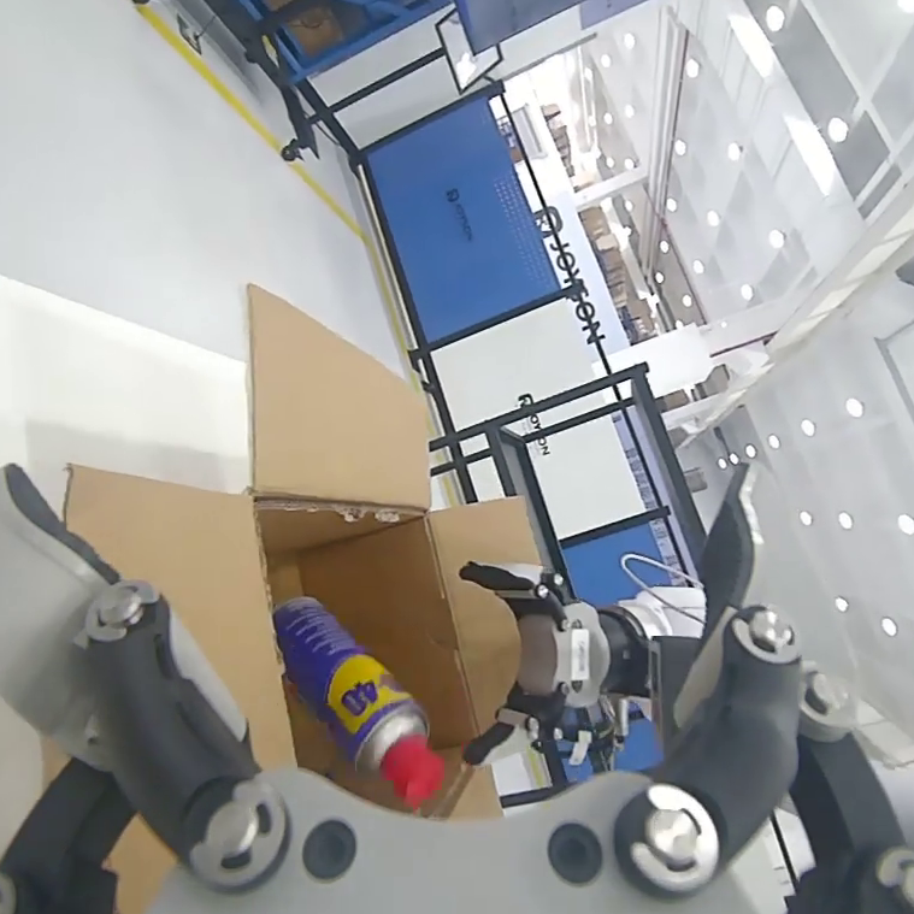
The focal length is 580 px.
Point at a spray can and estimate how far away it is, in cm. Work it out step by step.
Pixel: (375, 723)
Edges: (328, 724), (388, 670)
Span in pixels = √((388 − 328)² + (724 − 670)²) = 81 px
Physical span ≈ 5.4 cm
Distance from the camera = focal length × physical span / span in pixels = 580 × 5.4 / 81 = 38.7 cm
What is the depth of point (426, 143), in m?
3.720
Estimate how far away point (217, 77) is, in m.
2.304
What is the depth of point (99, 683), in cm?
7.0
